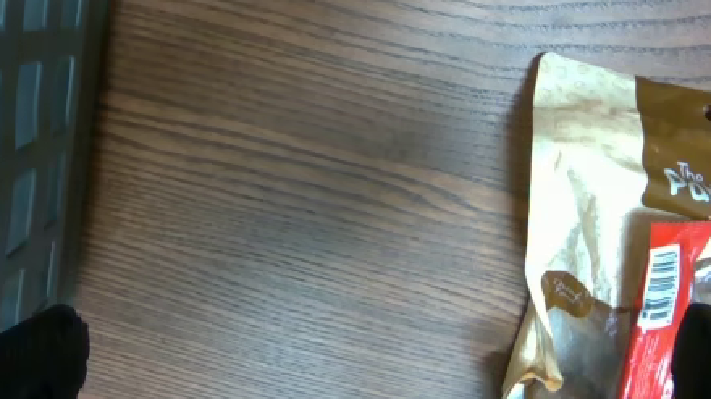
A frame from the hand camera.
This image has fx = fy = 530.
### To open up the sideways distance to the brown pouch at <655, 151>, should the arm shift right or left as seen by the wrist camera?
Left.

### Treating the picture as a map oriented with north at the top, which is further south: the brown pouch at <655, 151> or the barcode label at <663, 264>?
The barcode label.

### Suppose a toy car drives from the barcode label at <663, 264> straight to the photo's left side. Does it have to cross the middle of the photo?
Yes.

